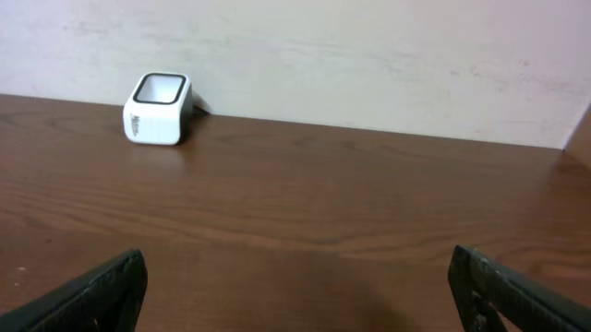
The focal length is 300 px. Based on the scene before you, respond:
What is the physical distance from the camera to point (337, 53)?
534 mm

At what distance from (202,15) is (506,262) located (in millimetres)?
570

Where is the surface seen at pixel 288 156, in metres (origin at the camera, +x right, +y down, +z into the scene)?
(-0.007, -0.014, 0.486)

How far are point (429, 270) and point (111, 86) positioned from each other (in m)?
0.64

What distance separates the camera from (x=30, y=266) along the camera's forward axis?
0.904 feet

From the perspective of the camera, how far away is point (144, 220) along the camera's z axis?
0.34m

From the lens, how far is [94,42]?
0.55 metres

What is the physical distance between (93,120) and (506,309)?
2.084 ft

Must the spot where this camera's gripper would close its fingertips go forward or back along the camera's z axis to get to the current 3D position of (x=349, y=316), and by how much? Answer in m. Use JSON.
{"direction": "forward", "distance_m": 0.165}

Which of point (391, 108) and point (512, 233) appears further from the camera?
point (391, 108)

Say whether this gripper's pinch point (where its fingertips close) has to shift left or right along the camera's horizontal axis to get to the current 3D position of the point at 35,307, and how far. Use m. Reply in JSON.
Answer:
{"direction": "left", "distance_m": 0.054}

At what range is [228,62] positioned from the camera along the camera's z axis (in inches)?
21.81

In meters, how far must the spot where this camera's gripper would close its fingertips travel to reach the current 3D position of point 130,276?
0.05

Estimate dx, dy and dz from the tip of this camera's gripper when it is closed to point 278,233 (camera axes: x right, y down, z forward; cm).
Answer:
(-1.6, 4.3, 24.2)

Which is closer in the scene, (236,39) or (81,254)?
(81,254)

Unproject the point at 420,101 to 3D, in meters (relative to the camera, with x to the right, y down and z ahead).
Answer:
(0.243, -0.120, 0.568)

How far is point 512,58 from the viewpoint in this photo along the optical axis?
519 mm

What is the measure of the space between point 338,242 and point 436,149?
330mm

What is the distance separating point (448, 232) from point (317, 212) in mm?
161

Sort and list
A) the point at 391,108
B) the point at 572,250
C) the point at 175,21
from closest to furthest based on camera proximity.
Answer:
1. the point at 572,250
2. the point at 175,21
3. the point at 391,108

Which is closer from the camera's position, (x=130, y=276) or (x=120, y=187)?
(x=130, y=276)

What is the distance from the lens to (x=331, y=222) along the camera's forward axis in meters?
0.36

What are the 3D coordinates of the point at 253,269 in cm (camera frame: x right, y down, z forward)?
(-3.8, 10.3, 29.3)

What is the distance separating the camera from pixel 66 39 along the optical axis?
0.55 metres

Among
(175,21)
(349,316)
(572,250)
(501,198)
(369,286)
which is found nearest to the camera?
(349,316)

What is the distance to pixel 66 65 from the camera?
575mm

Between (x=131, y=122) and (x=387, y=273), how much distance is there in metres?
0.41
